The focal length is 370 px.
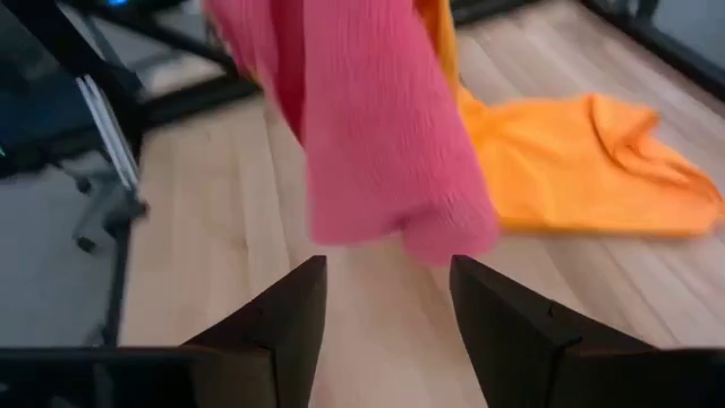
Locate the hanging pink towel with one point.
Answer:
(363, 125)

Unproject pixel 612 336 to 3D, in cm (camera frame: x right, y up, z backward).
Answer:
(4.3, -2.2, -6.2)

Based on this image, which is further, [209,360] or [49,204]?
[49,204]

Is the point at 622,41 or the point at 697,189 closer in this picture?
the point at 697,189

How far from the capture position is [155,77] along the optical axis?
667 mm

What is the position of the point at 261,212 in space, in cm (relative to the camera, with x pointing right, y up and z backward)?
(-12.1, -0.8, -45.0)

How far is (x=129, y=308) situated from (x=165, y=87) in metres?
0.400

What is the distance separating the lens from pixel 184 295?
402 mm

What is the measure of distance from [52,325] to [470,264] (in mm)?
1780

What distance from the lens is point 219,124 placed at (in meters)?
0.567

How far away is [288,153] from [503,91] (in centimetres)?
30.6

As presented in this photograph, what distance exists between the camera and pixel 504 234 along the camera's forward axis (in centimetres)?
37.7

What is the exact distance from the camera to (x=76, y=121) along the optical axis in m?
0.571

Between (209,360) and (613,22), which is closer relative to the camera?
(209,360)

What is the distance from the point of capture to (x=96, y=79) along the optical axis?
50.0 cm

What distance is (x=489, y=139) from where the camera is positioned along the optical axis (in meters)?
0.432

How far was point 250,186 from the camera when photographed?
478 millimetres

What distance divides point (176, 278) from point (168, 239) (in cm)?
6.1
